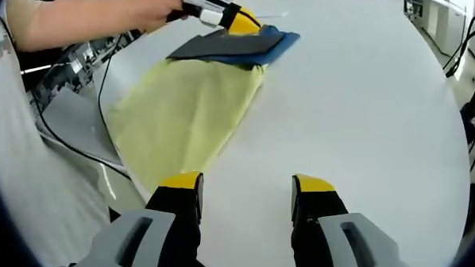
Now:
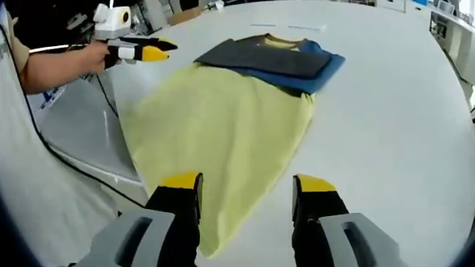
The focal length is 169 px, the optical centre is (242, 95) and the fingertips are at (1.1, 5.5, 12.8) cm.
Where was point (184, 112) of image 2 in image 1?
[157, 99]
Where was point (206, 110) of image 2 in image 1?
[175, 94]
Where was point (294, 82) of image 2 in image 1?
[248, 59]
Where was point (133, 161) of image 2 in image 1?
[117, 149]
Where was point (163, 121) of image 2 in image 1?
[140, 112]
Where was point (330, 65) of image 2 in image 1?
[284, 41]
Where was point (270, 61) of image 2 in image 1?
[230, 46]
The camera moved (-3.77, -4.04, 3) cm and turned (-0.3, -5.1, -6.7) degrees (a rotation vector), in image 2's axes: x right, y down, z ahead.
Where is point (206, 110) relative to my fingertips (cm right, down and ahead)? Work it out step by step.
Match in image 1: (175, 94)
Lens distortion: small
Without the rotation = (175, 94) rotated by (0.3, 5.1, 6.7) degrees = (192, 86)
Parallax in y = 86 - 110 = -24 px
Pixels from centre = 86 - 95 = -9 px
Depth = (focal length × move down - pixels from centre × move ahead) / parallax = (169 × (-4.04) - (-9) × 3) / (-24) = (-682.76 - (-27)) / (-24) = -655.76 / (-24) = 27.3 cm
Right of the camera = (x - centre x) × depth / focal length = (206 - 242) × 27.3 / 169 = -5.8 cm
Down from the camera = (y - centre y) × depth / focal length = (110 - 95) × 27.3 / 169 = 2.4 cm
From the fingertips = (right, down, depth) - fingertips = (-5.8, 2.4, 27.3) - (1.1, 5.5, 12.8) = (-6.9, -3.1, 14.5) cm
Is that point where the fingertips would close? no
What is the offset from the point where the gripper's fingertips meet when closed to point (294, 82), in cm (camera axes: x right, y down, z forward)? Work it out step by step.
Match in image 1: (248, 59)
Lens distortion: small
Without the rotation = (248, 59) rotated by (0.3, 5.1, 6.7) degrees = (267, 60)
Parallax in x = 267 - 294 = -27 px
Pixels from centre = 267 - 242 = 25 px
Depth = (focal length × move right - pixels from centre × move ahead) / parallax = (169 × (-3.77) - 25 × 3) / (-27) = (-637.13 - 75) / (-27) = -712.13 / (-27) = 26.4 cm
Right of the camera ≈ 8.3 cm
Down from the camera ≈ -2.1 cm
From the fingertips = (right, down, depth) - fingertips = (8.3, -2.1, 26.4) - (1.1, 5.5, 12.8) = (7.2, -7.6, 13.6) cm
Is that point where the fingertips would close? no
